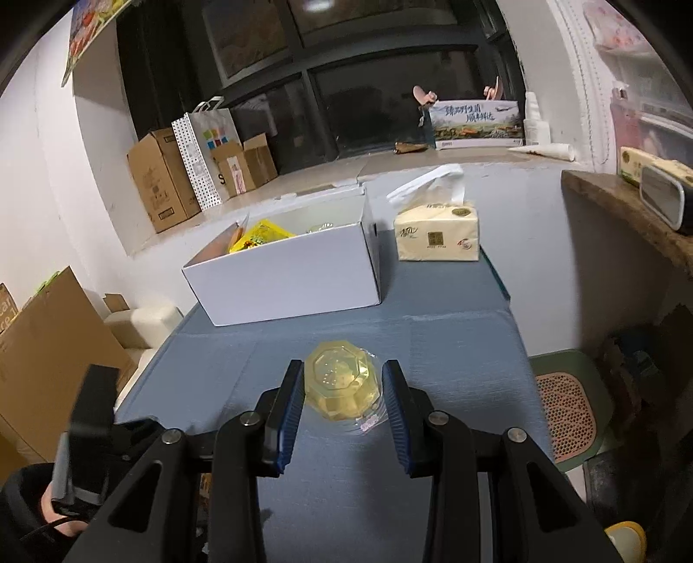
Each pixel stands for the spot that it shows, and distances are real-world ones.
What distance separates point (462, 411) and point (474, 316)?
5.08 inches

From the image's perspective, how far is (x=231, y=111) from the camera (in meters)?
0.903

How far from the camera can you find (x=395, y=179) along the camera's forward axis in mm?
491

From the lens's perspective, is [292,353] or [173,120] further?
[173,120]

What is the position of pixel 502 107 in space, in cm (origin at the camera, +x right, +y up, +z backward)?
(48.3, 57.8, -53.1)

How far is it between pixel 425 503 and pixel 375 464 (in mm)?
55

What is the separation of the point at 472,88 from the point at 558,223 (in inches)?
26.65

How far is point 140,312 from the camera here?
882mm

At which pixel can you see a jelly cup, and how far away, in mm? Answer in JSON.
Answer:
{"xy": [342, 388], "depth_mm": 114}

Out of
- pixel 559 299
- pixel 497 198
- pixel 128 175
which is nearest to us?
pixel 497 198

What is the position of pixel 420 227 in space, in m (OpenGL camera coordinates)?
(0.118, 0.109, -0.379)

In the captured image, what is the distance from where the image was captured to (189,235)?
0.665m

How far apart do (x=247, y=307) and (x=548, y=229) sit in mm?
647

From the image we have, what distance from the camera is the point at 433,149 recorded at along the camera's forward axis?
699 millimetres

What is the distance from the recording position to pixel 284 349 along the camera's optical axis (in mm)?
332

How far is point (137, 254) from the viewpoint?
75.4cm

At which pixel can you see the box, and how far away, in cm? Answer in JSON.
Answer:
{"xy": [282, 282], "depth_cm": 35.0}

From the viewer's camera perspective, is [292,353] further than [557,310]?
No

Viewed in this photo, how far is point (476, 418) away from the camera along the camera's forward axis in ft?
0.632
